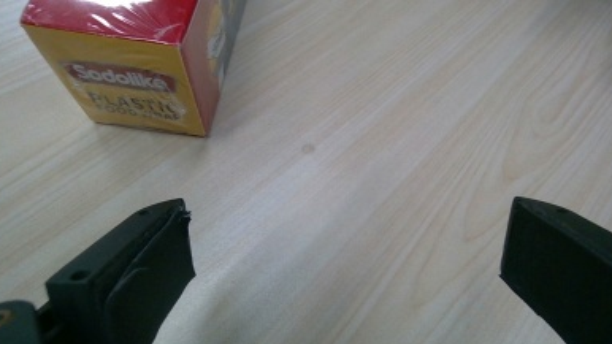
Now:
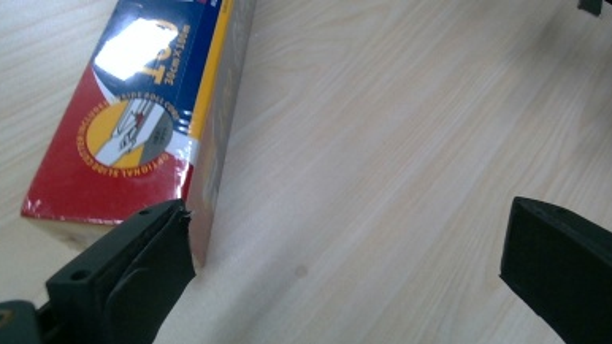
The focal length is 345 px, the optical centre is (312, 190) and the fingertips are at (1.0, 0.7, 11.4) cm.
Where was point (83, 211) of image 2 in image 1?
[82, 21]
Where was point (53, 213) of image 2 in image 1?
[52, 22]
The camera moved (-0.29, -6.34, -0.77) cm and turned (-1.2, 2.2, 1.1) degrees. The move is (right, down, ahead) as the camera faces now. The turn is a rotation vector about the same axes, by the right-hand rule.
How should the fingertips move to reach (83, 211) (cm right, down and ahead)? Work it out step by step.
Same point in image 1: (82, 21)
Lens distortion: small
With the camera's turn undone = (82, 21) rotated by (1.2, -2.2, -1.1) degrees = (56, 12)
Shift in y = 12 - 211 = -199 px
Pixels from centre = 12 - 190 = -178 px
Depth = (focal length * move down - pixels from centre * move ahead) / shift = (345 * (-6.34) - (-178) * (-0.77)) / (-199) = (-2187.3 - 137.06) / (-199) = -2324.36 / (-199) = 11.7 cm
Right of the camera = (x - centre x) * depth / focal length = (83 - 312) * 11.7 / 345 = -7.8 cm
Down from the camera = (y - centre y) * depth / focal length = (211 - 190) * 11.7 / 345 = 0.7 cm
Offset = (right, down, depth) - fingertips = (-7.8, 0.7, 11.7) - (1.0, 0.7, 11.4) = (-8.8, 0.0, 0.3) cm
Between the fingers? no
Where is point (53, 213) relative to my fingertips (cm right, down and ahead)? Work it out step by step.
Same point in image 1: (52, 22)
Lens distortion: small
With the camera's turn undone = (52, 22) rotated by (1.2, -2.2, -1.1) degrees = (24, 13)
Shift in y = 13 - 213 = -200 px
Pixels from centre = 13 - 190 = -177 px
Depth = (focal length * move down - pixels from centre * move ahead) / shift = (345 * (-6.34) - (-177) * (-0.77)) / (-200) = (-2187.3 - 136.29) / (-200) = -2323.59 / (-200) = 11.6 cm
Right of the camera = (x - centre x) * depth / focal length = (53 - 312) * 11.6 / 345 = -8.7 cm
Down from the camera = (y - centre y) * depth / focal length = (213 - 190) * 11.6 / 345 = 0.8 cm
Offset = (right, down, depth) - fingertips = (-8.7, 0.8, 11.6) - (1.0, 0.7, 11.4) = (-9.7, 0.1, 0.2) cm
Between the fingers? no
